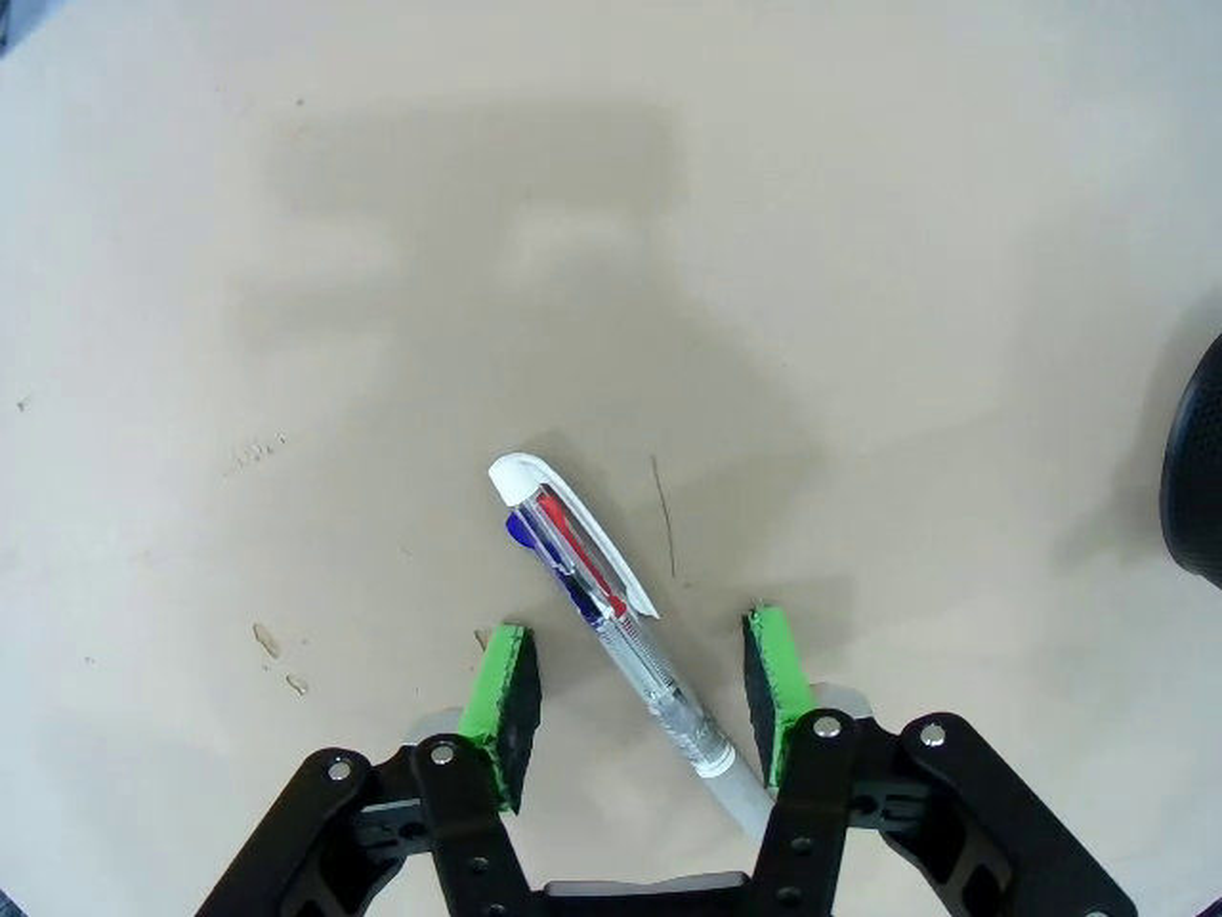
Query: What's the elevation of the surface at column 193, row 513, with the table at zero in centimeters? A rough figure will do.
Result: 0
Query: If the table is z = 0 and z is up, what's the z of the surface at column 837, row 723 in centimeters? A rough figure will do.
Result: 5
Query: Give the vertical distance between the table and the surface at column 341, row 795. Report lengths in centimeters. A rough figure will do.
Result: 6
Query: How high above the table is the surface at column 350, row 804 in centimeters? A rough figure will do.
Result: 6
